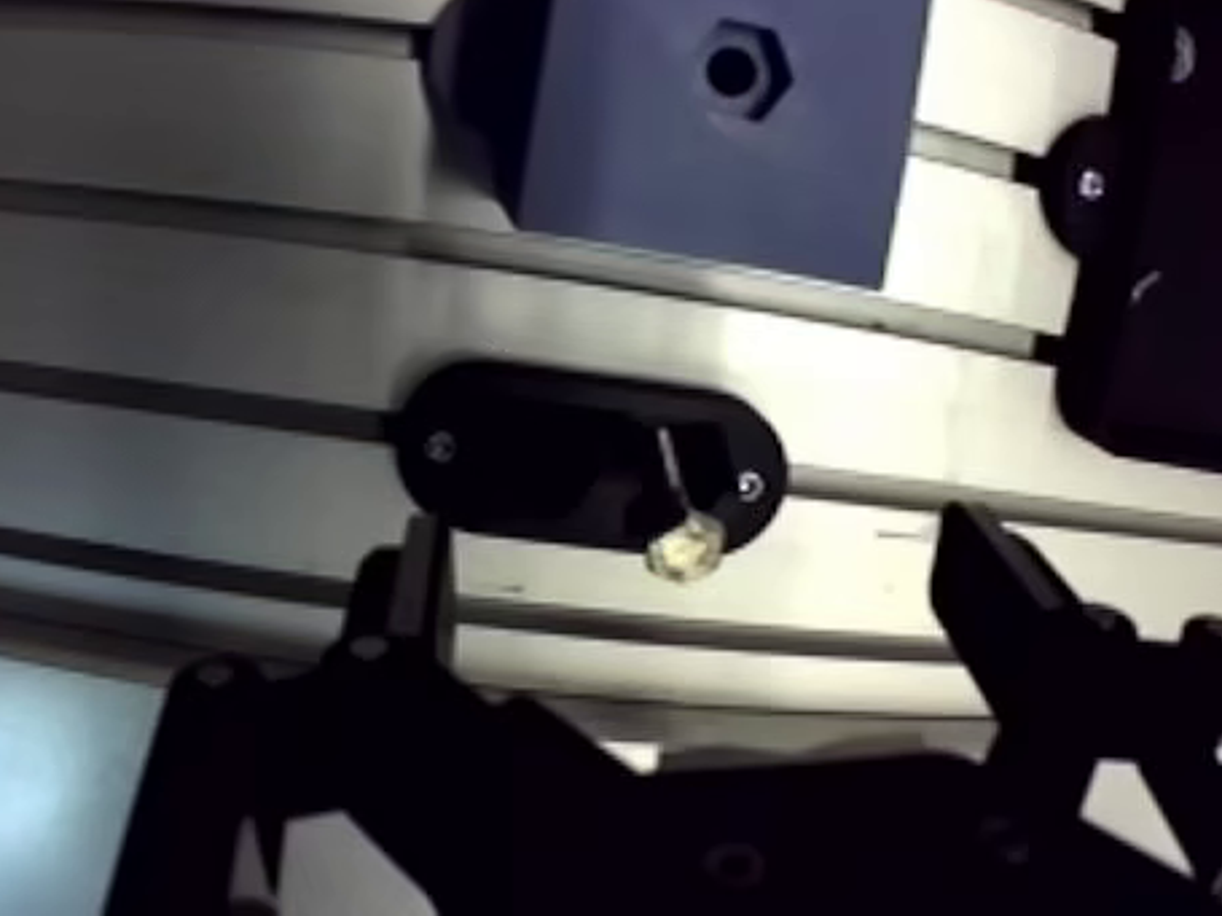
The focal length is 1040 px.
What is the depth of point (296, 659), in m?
0.288
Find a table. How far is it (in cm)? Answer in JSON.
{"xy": [57, 283], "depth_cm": 25.4}
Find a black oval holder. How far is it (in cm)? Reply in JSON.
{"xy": [527, 444], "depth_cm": 26.4}
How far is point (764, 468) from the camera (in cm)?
27.0
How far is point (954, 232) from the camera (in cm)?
26.4
